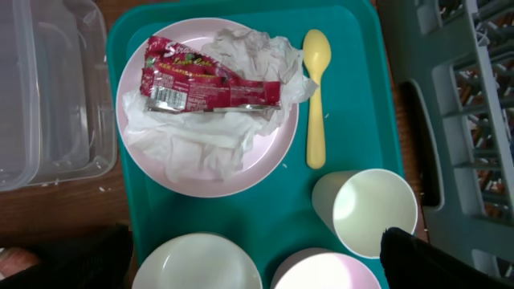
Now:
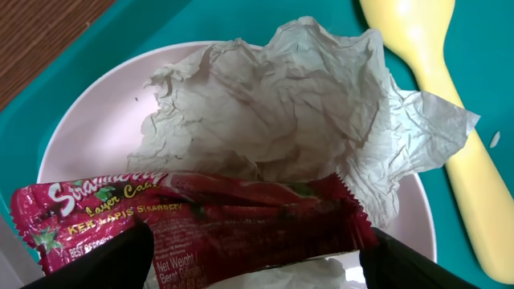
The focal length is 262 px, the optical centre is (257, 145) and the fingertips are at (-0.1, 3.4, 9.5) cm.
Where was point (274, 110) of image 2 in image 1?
[261, 65]
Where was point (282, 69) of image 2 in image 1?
[270, 51]
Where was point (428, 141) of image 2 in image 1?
[305, 94]
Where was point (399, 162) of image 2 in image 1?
[294, 98]
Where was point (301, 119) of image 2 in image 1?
[268, 72]
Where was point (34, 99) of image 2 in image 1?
[157, 9]
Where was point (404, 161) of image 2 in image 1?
[295, 98]
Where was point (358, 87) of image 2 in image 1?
[292, 66]
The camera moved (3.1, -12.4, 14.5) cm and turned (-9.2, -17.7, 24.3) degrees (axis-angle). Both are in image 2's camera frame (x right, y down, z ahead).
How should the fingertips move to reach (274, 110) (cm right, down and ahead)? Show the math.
Match in image 1: (261, 65)
Lens distortion: small
Without the rotation = (261, 65) rotated by (9.2, 17.7, -24.3) degrees = (298, 2)
Shift in y = 2 − 110 = -108 px
Pixels from centre = 2 − 145 = -143 px
Depth = (focal length × move down − pixels from centre × move ahead) ÷ shift = (262 × (-12.4) − (-143) × 14.5) ÷ (-108) = (-3248.8 − (-2073.5)) ÷ (-108) = -1175.3 ÷ (-108) = 10.9 cm
Right of the camera = (x − centre x) × depth ÷ focal length = (274 − 257) × 10.9 ÷ 262 = 0.7 cm
Down from the camera = (y − centre y) × depth ÷ focal length = (110 − 145) × 10.9 ÷ 262 = -1.5 cm
From the fingertips = (right, down, depth) − fingertips = (0.7, -1.5, 10.9) − (-0.1, 3.4, 9.5) = (0.8, -4.9, 1.4) cm
If I closed now, would that point be between the fingertips? no
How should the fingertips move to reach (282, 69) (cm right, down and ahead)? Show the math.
Match in image 1: (270, 51)
Lens distortion: small
Without the rotation = (270, 51) rotated by (9.2, 17.7, -24.3) degrees = (301, -19)
Shift in y = -19 − 69 = -88 px
Pixels from centre = -19 − 145 = -164 px
Depth = (focal length × move down − pixels from centre × move ahead) ÷ shift = (262 × (-12.4) − (-164) × 14.5) ÷ (-88) = (-3248.8 − (-2378)) ÷ (-88) = -870.8 ÷ (-88) = 9.9 cm
Right of the camera = (x − centre x) × depth ÷ focal length = (282 − 257) × 9.9 ÷ 262 = 0.9 cm
Down from the camera = (y − centre y) × depth ÷ focal length = (69 − 145) × 9.9 ÷ 262 = -2.9 cm
From the fingertips = (right, down, depth) − fingertips = (0.9, -2.9, 9.9) − (-0.1, 3.4, 9.5) = (1.0, -6.3, 0.4) cm
If I closed now, would that point be between the fingertips? no
